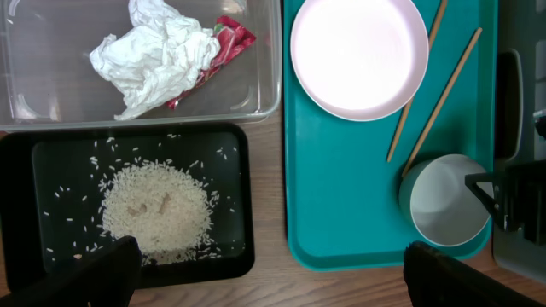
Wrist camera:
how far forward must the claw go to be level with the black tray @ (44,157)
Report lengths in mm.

Roughly 224 mm ahead of the tips.

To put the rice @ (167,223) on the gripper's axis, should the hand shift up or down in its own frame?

To aim directly at the rice @ (167,223), the end effector must shift, in its own frame, down.

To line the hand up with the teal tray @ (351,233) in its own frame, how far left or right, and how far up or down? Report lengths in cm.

You'd move 11.0 cm to the right and 19.8 cm down.

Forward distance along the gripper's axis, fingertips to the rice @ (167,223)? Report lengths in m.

About 0.208 m along the axis.

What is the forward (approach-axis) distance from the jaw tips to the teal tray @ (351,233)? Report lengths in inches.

Around 9.0 in to go.

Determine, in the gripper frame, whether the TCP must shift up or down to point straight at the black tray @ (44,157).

Shift down.

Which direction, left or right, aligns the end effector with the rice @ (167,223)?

Left!

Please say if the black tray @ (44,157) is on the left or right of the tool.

Hmm, left.

